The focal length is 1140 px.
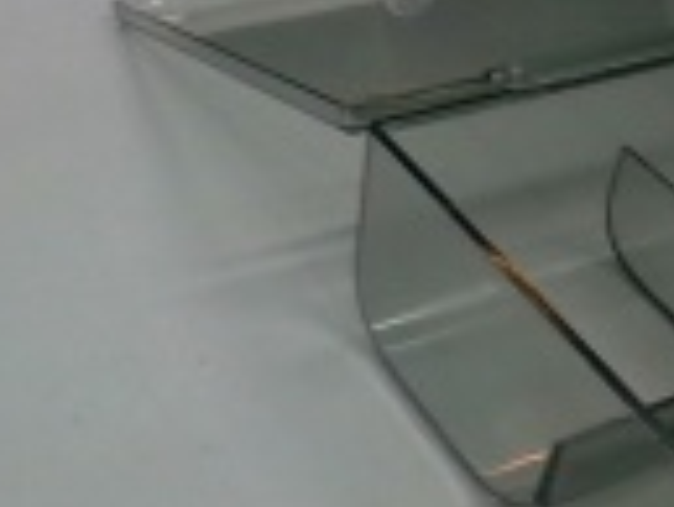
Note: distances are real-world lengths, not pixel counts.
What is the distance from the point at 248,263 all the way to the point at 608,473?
98mm

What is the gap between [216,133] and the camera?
0.869 ft

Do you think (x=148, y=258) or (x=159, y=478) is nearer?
(x=159, y=478)

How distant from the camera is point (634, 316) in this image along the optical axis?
227mm

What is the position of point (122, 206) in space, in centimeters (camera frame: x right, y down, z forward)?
(-4.5, -0.9, 24.2)

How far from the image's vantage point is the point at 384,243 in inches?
7.85

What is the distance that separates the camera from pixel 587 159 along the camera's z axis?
8.92 inches

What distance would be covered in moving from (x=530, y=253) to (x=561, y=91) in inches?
1.47

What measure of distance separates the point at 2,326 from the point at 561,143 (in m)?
0.11

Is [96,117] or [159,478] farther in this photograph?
[96,117]

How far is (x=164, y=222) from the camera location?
0.783ft

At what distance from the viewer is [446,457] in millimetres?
196

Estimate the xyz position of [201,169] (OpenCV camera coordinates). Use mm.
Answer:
(-30, -18, 254)

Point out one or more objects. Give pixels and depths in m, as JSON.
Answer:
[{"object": "box", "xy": [451, 316], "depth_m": 0.184}]

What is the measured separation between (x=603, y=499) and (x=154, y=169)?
5.23 inches

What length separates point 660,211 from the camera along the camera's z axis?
0.23 metres

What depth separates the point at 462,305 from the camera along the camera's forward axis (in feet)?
0.59
